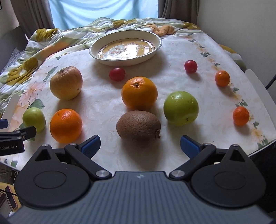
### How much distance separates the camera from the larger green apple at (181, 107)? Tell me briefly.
16.4 centimetres from the camera.

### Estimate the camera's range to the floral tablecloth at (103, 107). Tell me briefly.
Around 22.4 centimetres.

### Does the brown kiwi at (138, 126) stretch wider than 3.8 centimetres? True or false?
true

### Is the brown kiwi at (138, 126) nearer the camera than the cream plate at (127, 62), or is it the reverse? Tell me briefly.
The brown kiwi, by the look of it.

